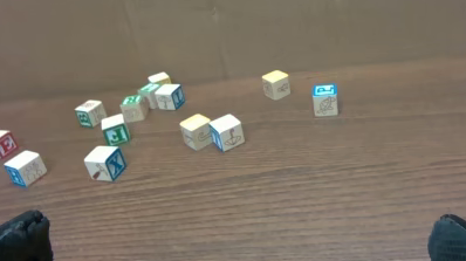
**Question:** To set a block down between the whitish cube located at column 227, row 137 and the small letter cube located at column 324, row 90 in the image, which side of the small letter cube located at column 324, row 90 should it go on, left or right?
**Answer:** Left

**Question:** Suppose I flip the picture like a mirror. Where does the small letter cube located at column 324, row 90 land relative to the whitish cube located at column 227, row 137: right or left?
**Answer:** Left

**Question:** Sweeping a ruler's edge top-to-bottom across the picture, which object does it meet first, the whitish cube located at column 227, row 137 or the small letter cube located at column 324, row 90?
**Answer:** The small letter cube

